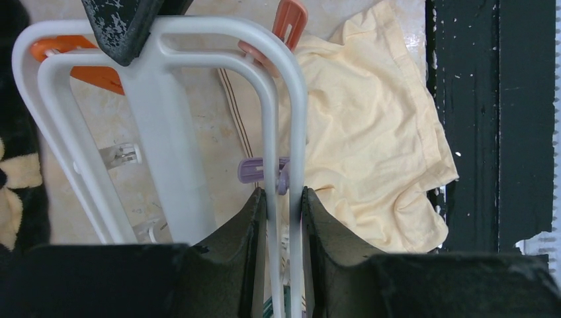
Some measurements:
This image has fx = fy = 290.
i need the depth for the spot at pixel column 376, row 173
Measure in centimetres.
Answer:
29.2cm or so.
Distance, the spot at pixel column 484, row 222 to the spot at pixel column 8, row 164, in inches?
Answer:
Approximately 18.8in.
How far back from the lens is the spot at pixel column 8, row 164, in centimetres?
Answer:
I'd say 27.1cm.
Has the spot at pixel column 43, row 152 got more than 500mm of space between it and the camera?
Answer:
No
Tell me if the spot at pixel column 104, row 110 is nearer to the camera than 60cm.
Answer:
Yes
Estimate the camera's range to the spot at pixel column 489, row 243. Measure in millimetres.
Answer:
Around 294mm.
